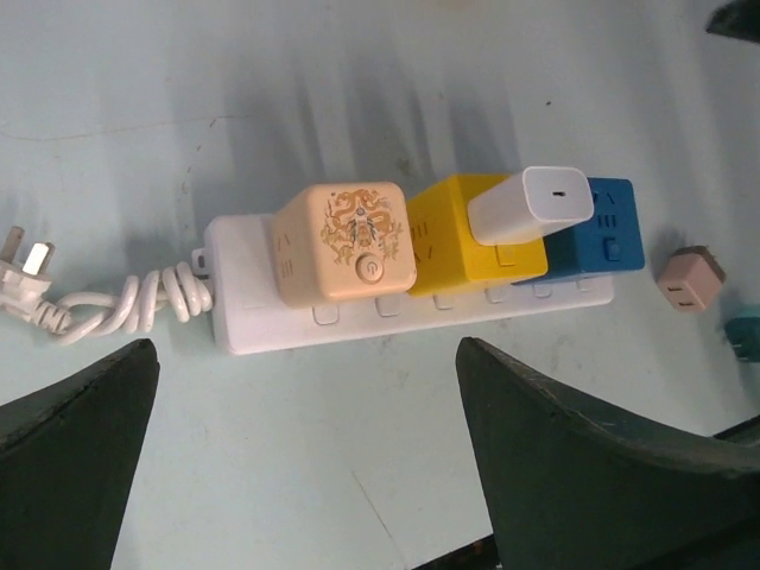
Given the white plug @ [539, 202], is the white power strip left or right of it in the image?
Left.
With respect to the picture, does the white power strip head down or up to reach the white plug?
Up.
